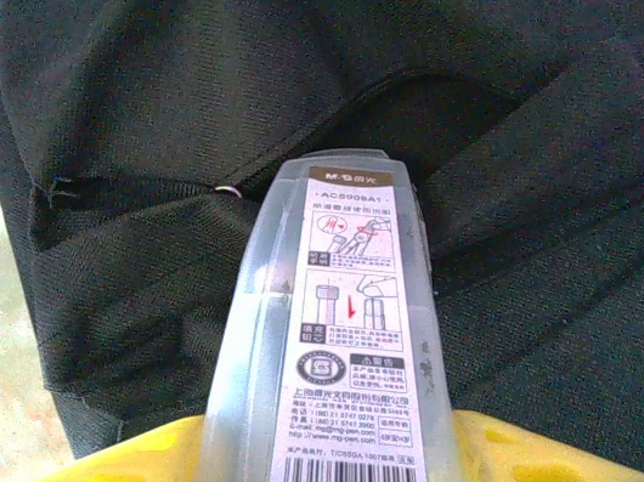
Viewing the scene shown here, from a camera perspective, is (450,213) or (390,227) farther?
(450,213)

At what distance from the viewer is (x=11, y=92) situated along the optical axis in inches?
6.40

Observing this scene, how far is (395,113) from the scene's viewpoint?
0.169 m

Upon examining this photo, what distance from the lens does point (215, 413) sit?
0.077 m

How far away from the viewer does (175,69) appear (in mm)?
158

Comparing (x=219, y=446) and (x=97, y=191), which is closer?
(x=219, y=446)

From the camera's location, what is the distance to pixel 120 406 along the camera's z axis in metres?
0.153

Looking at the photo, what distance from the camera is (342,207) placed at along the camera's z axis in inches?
4.85

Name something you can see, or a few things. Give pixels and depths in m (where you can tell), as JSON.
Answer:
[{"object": "clear plastic case", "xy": [340, 366]}, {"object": "label", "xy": [351, 451], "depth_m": 0.070}]

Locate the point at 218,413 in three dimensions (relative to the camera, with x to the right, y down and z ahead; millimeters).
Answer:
(-17, 28, 77)

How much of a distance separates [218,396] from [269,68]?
11.1 cm

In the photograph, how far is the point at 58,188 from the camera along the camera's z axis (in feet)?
0.511

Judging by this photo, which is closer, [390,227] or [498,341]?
[390,227]

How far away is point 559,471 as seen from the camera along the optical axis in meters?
0.069

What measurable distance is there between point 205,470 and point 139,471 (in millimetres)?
11

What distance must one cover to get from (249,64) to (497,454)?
0.132m

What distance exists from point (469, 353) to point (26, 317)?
8.60 inches

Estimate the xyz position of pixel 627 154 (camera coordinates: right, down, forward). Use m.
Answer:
(0.094, -0.027, 0.146)
